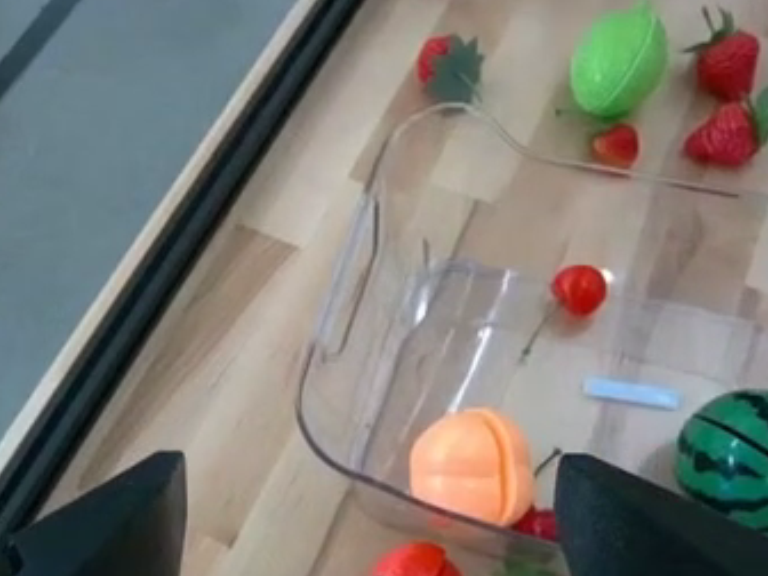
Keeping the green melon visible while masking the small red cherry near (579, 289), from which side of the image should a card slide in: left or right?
left
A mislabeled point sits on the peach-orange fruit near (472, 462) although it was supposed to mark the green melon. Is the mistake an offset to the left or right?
left
